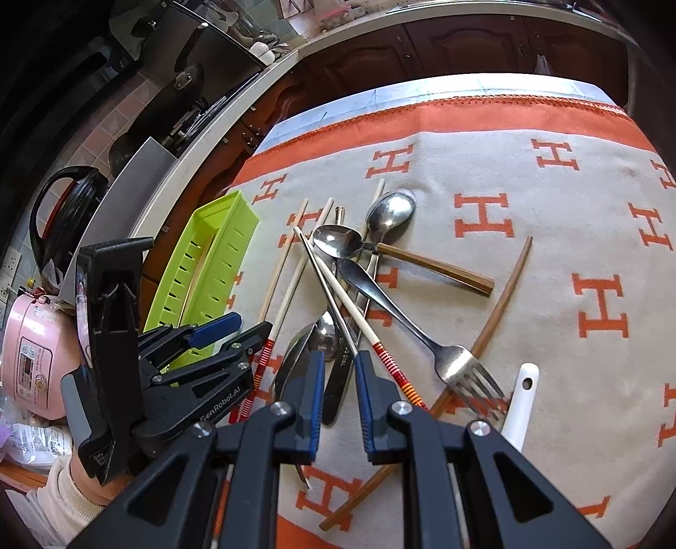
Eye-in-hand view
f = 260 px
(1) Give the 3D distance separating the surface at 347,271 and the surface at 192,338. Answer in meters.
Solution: About 0.137 m apart.
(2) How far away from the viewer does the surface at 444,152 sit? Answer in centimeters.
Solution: Around 21.2 cm.
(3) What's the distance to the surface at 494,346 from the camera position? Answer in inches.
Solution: 5.2 in from the camera.
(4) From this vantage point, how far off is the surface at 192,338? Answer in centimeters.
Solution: About 18.5 cm from the camera.
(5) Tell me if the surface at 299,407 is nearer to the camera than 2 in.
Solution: no
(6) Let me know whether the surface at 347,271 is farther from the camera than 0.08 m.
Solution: yes
